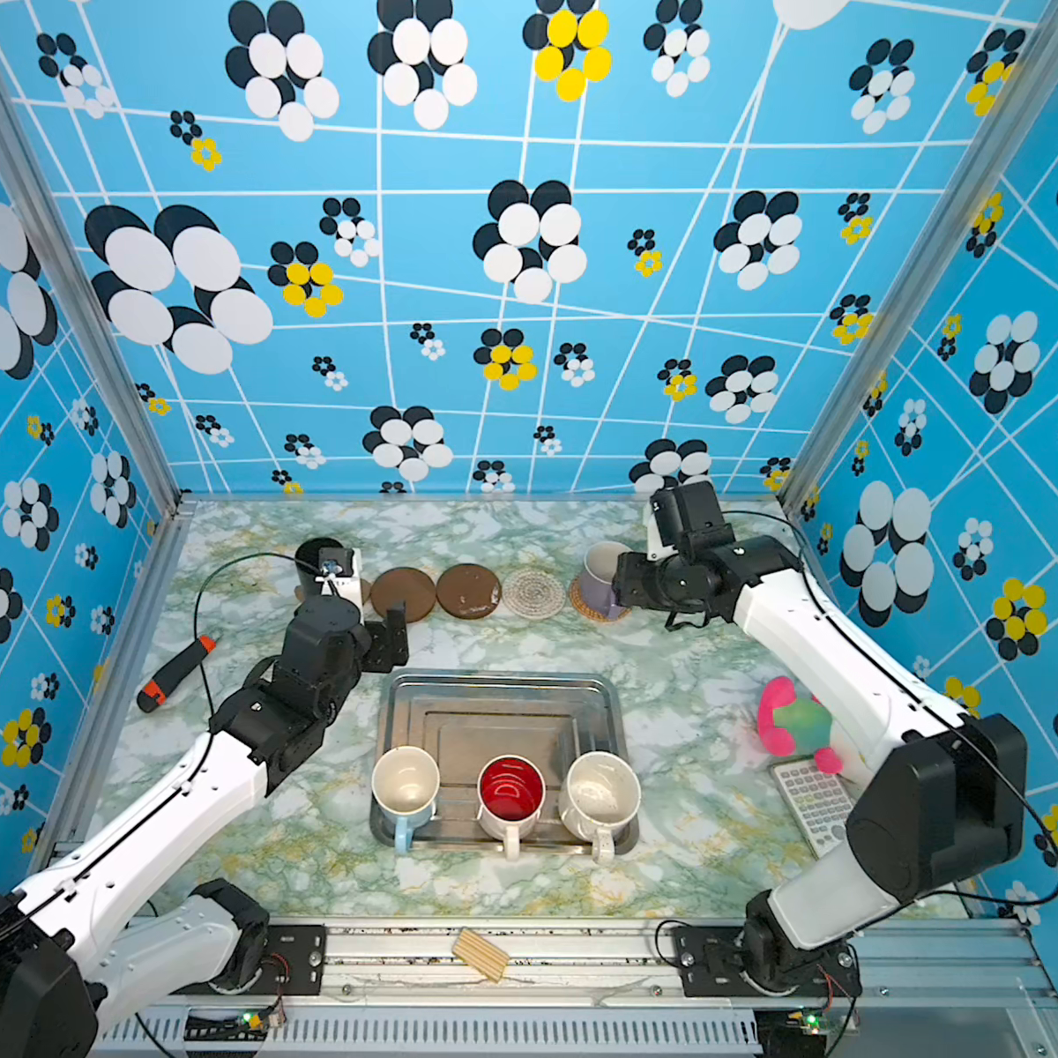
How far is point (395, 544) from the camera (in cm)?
116.3
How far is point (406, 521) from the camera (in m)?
1.200
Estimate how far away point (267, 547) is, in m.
1.161
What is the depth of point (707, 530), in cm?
66.3
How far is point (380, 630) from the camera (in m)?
0.695
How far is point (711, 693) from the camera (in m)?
0.972
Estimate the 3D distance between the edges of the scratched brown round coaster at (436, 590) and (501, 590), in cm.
10.7
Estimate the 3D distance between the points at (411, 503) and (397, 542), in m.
0.104
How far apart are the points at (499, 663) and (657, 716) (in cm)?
24.3
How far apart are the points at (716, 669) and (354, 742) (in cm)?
56.2
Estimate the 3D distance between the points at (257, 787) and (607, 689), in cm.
59.5
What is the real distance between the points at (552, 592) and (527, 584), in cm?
4.3
